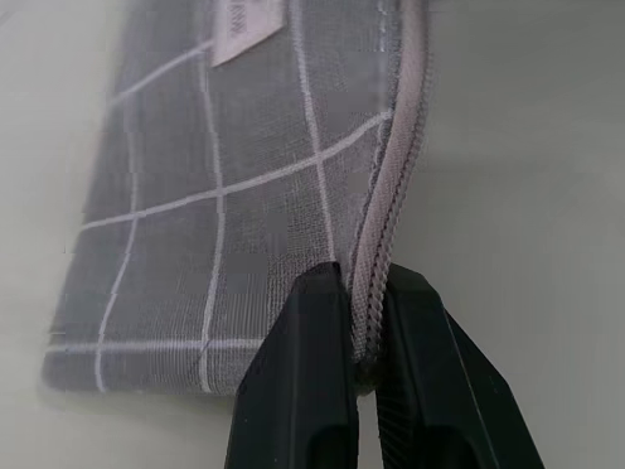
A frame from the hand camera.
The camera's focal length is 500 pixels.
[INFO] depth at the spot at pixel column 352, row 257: 81 mm
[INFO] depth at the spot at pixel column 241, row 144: 129 mm
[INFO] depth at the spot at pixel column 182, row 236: 135 mm
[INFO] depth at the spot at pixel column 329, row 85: 109 mm
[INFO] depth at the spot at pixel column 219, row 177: 132 mm
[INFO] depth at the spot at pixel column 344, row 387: 63 mm
